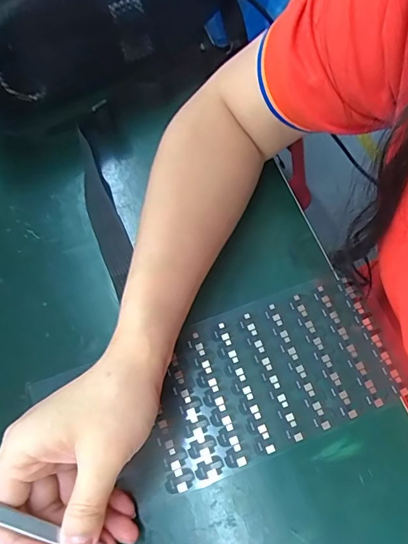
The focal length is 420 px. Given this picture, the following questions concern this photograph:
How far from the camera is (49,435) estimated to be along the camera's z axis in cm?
22.3

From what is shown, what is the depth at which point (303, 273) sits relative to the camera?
330 millimetres

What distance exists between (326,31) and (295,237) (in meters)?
0.141

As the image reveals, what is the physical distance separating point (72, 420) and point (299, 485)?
5.75 inches

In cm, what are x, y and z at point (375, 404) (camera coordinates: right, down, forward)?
(12.1, 9.4, 26.8)

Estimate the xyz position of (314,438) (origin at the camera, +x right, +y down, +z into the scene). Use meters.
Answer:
(0.075, 0.114, 0.263)

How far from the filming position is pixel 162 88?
436 mm

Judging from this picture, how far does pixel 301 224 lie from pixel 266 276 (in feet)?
0.178

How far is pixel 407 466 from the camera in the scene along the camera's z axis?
24.6 cm

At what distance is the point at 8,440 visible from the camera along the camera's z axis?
227mm

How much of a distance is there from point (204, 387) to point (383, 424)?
0.129 meters

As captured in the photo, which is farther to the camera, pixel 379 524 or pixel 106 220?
pixel 106 220

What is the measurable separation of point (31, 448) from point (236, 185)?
0.736 ft

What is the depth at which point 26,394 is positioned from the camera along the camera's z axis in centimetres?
31.2

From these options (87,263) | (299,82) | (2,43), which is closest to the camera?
(299,82)

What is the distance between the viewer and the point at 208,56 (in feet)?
1.463

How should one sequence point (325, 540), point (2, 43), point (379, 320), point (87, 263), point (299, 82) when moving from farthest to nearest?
point (2, 43) > point (87, 263) > point (379, 320) > point (299, 82) > point (325, 540)

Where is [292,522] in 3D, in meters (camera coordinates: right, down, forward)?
(0.056, 0.160, 0.241)

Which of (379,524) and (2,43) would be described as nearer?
(379,524)

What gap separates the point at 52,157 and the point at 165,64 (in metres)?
0.139

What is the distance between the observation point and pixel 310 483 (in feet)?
0.820

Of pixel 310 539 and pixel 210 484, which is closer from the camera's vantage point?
pixel 310 539

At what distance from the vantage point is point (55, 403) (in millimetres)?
235
